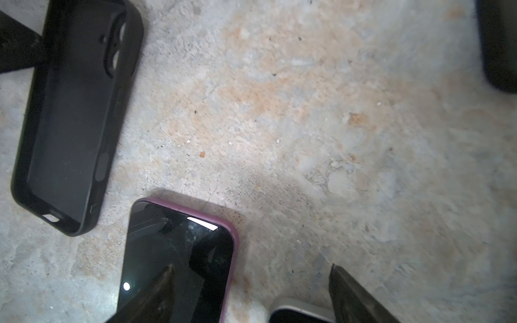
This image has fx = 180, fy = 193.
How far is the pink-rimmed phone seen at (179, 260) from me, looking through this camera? Close to 10.8 cm.
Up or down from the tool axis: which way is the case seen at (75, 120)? Move up.
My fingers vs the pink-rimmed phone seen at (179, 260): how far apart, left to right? 4.0 cm to the left, approximately.
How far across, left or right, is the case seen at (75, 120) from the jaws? About 12.4 cm to the left, I think.
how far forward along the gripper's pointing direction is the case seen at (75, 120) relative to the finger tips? The case seen at (75, 120): 7.4 cm.
